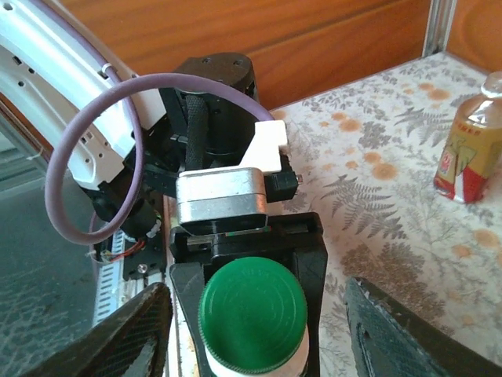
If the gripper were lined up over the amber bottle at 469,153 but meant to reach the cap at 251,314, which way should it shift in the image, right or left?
Left
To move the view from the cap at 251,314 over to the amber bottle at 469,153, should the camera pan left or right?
Right
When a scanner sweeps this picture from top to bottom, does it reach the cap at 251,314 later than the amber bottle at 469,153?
Yes
